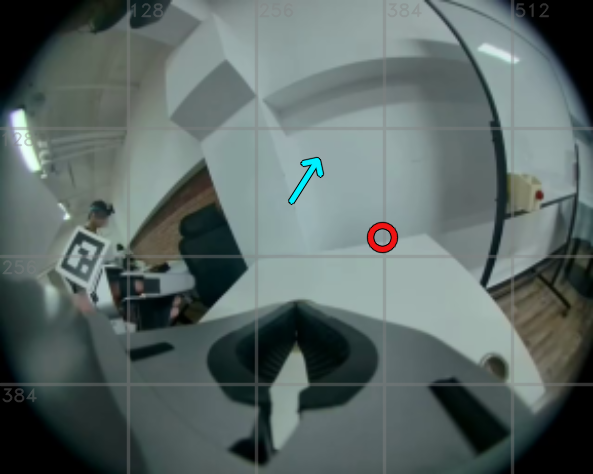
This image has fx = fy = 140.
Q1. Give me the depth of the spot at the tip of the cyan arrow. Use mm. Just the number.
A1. 613

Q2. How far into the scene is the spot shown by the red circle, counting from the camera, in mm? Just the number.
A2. 654

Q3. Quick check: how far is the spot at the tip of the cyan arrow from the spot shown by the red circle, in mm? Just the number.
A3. 511

